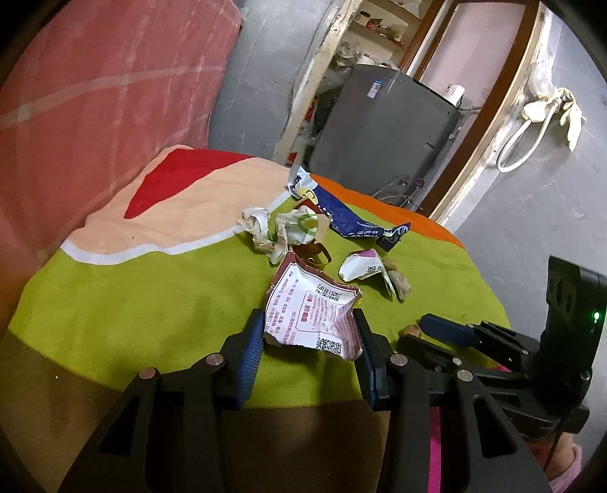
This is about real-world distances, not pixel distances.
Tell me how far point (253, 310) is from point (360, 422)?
8.4cm

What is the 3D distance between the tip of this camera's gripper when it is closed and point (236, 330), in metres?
0.040

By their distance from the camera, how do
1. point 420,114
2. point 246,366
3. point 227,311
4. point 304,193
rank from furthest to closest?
point 420,114
point 304,193
point 227,311
point 246,366

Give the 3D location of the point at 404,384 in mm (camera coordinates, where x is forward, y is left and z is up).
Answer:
(62, -32, -42)

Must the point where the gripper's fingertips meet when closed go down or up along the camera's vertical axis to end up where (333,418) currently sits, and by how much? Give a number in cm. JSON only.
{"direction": "down", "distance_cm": 4.8}

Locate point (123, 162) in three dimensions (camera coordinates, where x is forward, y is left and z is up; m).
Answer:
(0.162, 0.176, 0.091)

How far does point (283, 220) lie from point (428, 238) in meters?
0.239

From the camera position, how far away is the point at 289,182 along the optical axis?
0.775 feet

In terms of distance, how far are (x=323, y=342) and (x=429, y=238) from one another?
277 millimetres

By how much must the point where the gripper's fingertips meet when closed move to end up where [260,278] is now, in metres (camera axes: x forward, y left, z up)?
(0.019, 0.029, 0.020)

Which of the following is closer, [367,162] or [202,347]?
[202,347]

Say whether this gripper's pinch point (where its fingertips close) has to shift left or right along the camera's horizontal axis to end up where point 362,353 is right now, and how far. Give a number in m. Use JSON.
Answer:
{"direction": "right", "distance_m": 0.023}

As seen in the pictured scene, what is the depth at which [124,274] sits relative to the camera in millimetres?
95

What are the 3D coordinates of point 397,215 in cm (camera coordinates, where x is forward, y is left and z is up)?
(32.3, -13.7, 6.0)

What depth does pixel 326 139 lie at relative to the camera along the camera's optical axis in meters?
1.272

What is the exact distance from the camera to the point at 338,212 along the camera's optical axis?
0.237 meters

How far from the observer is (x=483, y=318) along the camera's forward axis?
210 millimetres

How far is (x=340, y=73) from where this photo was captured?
1.193 m

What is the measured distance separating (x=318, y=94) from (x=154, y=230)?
63.54 inches

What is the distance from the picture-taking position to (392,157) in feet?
3.417

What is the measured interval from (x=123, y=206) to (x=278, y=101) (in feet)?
1.742

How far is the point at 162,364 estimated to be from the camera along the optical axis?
80 millimetres

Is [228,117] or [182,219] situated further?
[228,117]

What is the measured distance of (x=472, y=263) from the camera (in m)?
0.306

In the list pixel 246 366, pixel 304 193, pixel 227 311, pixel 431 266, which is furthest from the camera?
pixel 431 266

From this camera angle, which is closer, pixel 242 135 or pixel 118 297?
pixel 118 297

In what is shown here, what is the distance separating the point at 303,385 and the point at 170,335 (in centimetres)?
6.9
